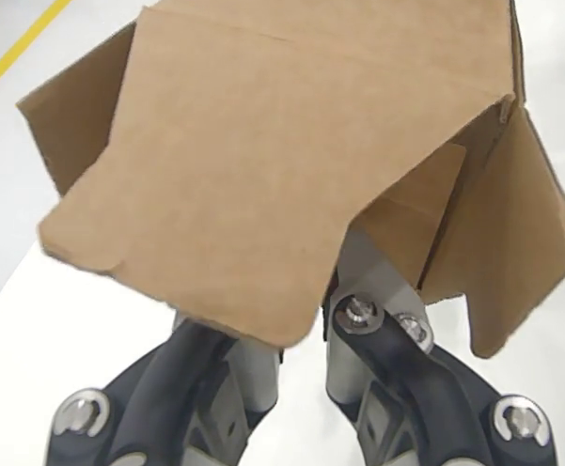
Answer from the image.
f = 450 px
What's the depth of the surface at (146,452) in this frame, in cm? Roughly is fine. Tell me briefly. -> Around 7 centimetres.
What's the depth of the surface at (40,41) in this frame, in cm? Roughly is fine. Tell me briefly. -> Around 186 centimetres.
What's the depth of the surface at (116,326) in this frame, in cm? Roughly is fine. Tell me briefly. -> Around 45 centimetres.
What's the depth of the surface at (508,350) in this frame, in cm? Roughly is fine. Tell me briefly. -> Around 35 centimetres.
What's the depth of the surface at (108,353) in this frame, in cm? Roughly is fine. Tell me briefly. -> Around 44 centimetres.
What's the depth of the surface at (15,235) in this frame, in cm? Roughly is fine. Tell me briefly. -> Around 143 centimetres.
